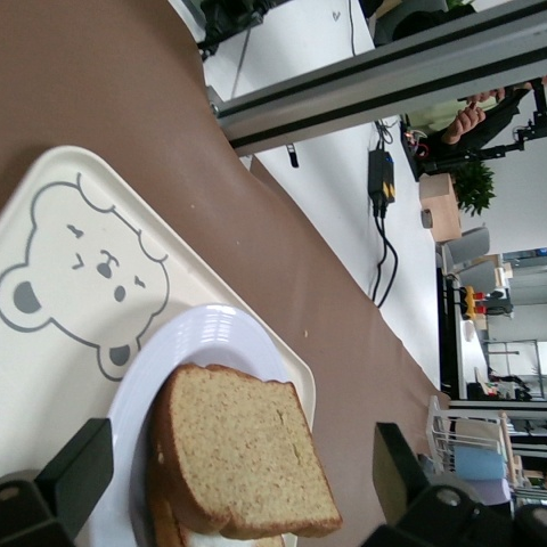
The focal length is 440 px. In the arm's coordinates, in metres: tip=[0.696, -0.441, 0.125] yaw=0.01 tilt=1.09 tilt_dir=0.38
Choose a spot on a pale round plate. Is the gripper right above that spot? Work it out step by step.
Pale round plate: at (217, 333)
Spot straight below the gripper: (33, 432)
Offset right in the image ≈ 0.117 m
Offset up in the image ≈ 0.059 m
Image right, in the arm's axes = (cos(yaw), sin(yaw)) = (cos(0.01), sin(0.01)) = (1.000, 0.010)
Image up, in the arm's axes = (-sin(yaw), cos(yaw)) = (-0.010, 1.000)
Move = offset right * image right + offset up * image up = 0.117 * (1.000, 0.010) + 0.059 * (-0.010, 1.000) = (0.116, 0.060) m
Target = tip + move = (0.696, -0.441) + (0.116, 0.060) = (0.812, -0.381) m
Distance to move = sqrt(0.116^2 + 0.060^2) = 0.131 m
Lined up (within 0.02 m)? 0.131 >= 0.02, so no
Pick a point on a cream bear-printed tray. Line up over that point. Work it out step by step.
Cream bear-printed tray: at (78, 272)
Spot straight below the gripper: (33, 432)
Offset right in the image ≈ 0.018 m
Offset up in the image ≈ 0.088 m
Image right, in the arm's axes = (cos(yaw), sin(yaw)) = (cos(0.01), sin(0.01)) = (1.000, 0.010)
Image up, in the arm's axes = (-sin(yaw), cos(yaw)) = (-0.010, 1.000)
Move = offset right * image right + offset up * image up = 0.018 * (1.000, 0.010) + 0.088 * (-0.010, 1.000) = (0.017, 0.088) m
Target = tip + move = (0.696, -0.441) + (0.017, 0.088) = (0.713, -0.353) m
Distance to move = sqrt(0.017^2 + 0.088^2) = 0.090 m
Lined up before moving (within 0.02 m)? 0.090 >= 0.02, so no
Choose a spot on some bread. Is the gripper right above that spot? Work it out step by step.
Bread: at (239, 467)
Spot straight below the gripper: (33, 432)
Offset right in the image ≈ 0.099 m
Offset up in the image ≈ -0.028 m
Image right, in the arm's axes = (cos(yaw), sin(yaw)) = (cos(0.01), sin(0.01)) = (1.000, 0.010)
Image up, in the arm's axes = (-sin(yaw), cos(yaw)) = (-0.010, 1.000)
Move = offset right * image right + offset up * image up = 0.099 * (1.000, 0.010) + (-0.028) * (-0.010, 1.000) = (0.099, -0.027) m
Target = tip + move = (0.696, -0.441) + (0.099, -0.027) = (0.795, -0.468) m
Distance to move = sqrt(0.099^2 + (-0.027)^2) = 0.103 m
Lined up (within 0.02 m)? 0.103 >= 0.02, so no
